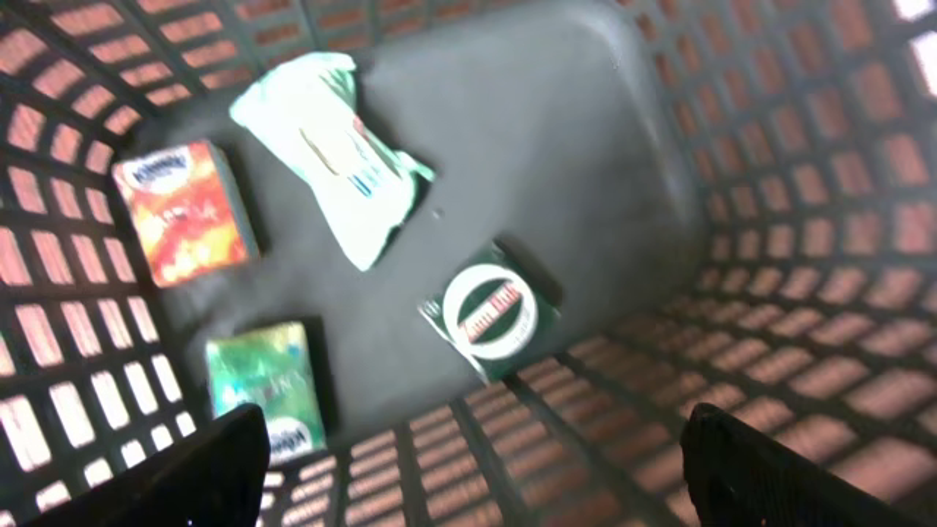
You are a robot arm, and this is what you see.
- Camera-to-mint-green packet located at 258,360 range?
A: 42.5 centimetres B: 69.8 centimetres C: 25.9 centimetres D: 114.5 centimetres
- C
- What is the lateral distance, with direction, from the gripper tips to the snack bag located at 177,189?
A: 16.4 centimetres to the right B: 16.4 centimetres to the left
- B
- Lateral offset direction of the mint-green packet located at 258,360 relative to the TCP: left or right?
A: right B: left
- B
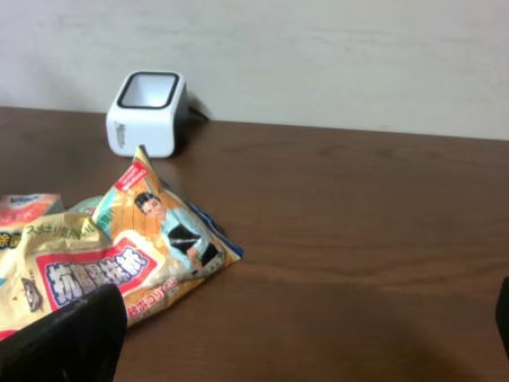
- Camera-to-small white box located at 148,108 range?
A: 47.1 centimetres B: 25.5 centimetres C: 13.8 centimetres D: 7.5 centimetres
- A
- What is the lateral distance, with direction, from the gripper tips to the small white box?
A: 20.5 centimetres to the left B: 20.5 centimetres to the right
- A
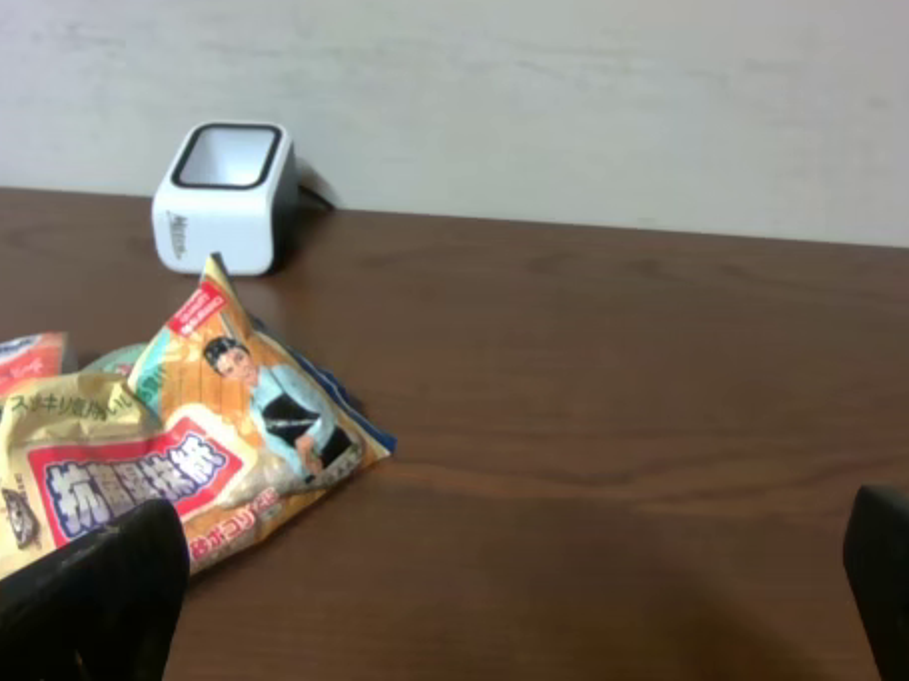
- Camera-to-small white box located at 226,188 range?
A: 91.8 centimetres B: 178.6 centimetres C: 47.2 centimetres D: 24.3 centimetres
- C
- What is the lateral distance, with direction, from the gripper tips to the small white box?
A: 20.5 centimetres to the right B: 20.5 centimetres to the left
- B
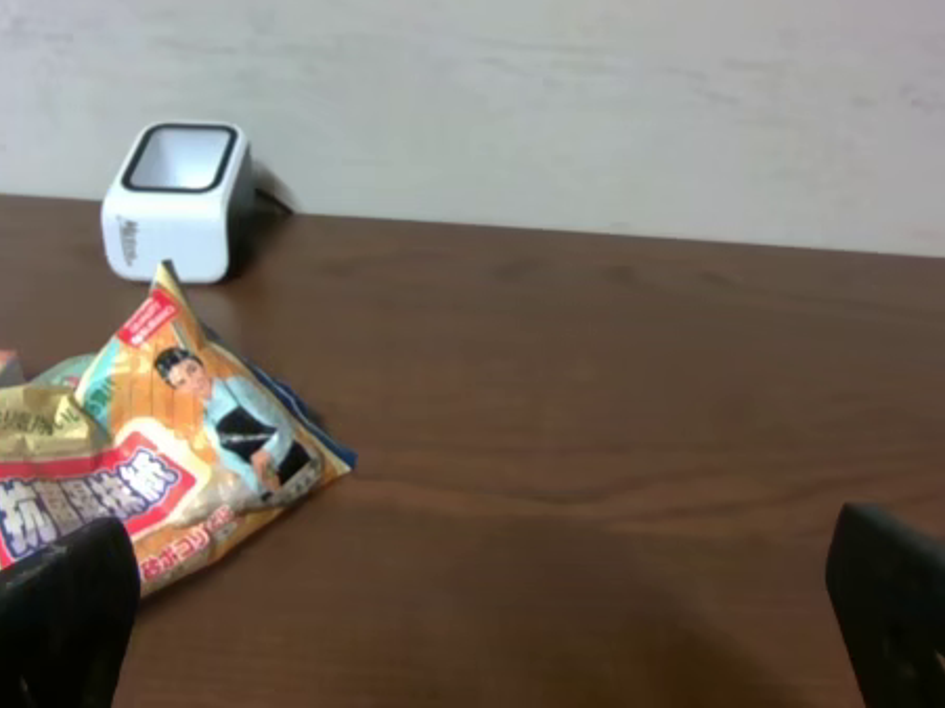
- Camera-to-small white box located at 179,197 range?
A: 23.3 centimetres B: 93.2 centimetres C: 186.5 centimetres D: 46.6 centimetres
- D
- What is the lateral distance, with direction, from the gripper tips to the snack bag located at 179,447?
A: 12.1 centimetres to the left B: 12.1 centimetres to the right
- A
